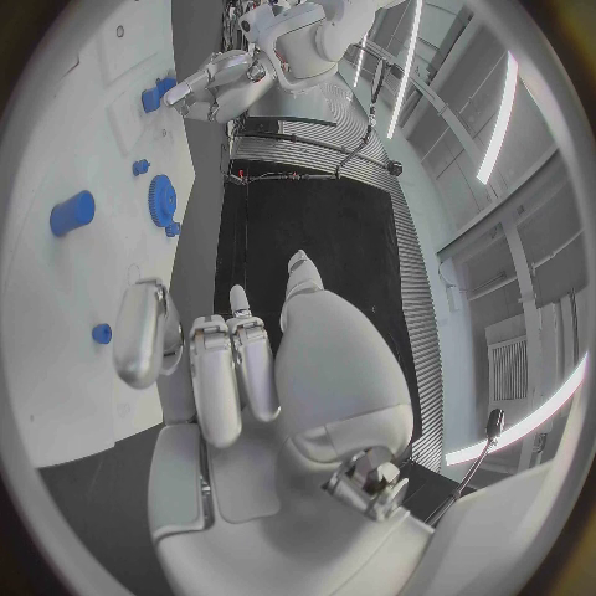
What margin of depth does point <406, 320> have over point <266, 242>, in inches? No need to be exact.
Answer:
Depth difference is 8 in.
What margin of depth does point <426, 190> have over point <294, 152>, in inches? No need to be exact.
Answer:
Depth difference is 28 in.
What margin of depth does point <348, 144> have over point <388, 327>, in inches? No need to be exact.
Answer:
Depth difference is 12 in.
